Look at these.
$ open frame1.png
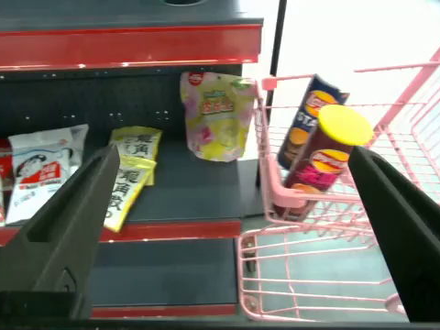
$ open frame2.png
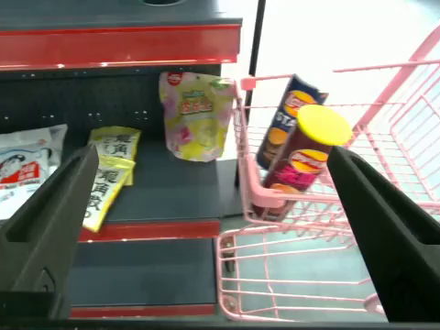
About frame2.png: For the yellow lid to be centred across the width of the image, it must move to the left.
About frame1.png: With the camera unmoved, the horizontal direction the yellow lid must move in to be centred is left.
